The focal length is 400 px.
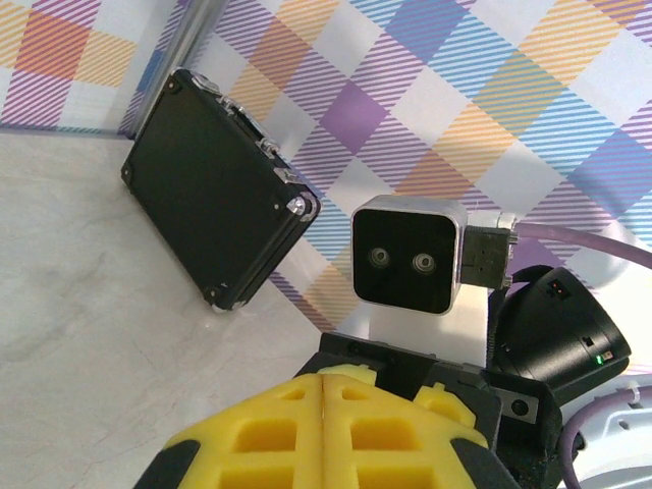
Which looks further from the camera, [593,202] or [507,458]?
[593,202]

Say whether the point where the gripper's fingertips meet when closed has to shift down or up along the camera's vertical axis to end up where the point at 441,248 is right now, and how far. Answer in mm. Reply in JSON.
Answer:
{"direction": "up", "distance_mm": 34}

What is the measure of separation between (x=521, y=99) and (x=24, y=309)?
2.192 feet

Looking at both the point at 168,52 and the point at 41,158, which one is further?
the point at 168,52

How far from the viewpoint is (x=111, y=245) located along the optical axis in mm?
534

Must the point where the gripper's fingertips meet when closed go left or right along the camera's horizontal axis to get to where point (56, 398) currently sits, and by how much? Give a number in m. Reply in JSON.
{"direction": "left", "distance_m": 0.237}

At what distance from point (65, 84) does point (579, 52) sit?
75.9 cm

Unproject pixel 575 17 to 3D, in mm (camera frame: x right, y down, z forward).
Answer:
(339, -304, 527)

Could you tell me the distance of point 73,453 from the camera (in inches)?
13.10

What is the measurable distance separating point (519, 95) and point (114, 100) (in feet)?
2.239

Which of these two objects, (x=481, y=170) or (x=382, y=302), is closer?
(x=382, y=302)

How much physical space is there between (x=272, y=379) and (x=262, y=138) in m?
0.325

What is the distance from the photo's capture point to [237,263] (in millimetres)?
516

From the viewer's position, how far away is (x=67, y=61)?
60.6cm

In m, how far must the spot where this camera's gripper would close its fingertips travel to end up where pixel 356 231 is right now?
0.081

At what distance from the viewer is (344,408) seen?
73mm

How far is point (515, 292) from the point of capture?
0.760 ft

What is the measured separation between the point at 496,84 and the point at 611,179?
0.209m

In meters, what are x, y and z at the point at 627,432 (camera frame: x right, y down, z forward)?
(0.201, 0.122, 0.259)

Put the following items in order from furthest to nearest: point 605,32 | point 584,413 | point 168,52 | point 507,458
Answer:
point 168,52 > point 605,32 > point 584,413 > point 507,458

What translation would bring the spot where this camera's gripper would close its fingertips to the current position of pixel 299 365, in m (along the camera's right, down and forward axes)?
(-0.032, 0.141, 0.497)

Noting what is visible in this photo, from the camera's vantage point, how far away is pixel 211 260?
21.28 inches

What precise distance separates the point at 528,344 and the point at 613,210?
47.7 centimetres

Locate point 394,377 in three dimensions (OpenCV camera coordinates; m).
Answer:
(0.029, 0.051, 0.156)

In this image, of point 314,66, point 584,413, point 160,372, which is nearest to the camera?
point 584,413

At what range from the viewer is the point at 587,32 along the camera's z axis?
20.71 inches

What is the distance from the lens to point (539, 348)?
0.670ft
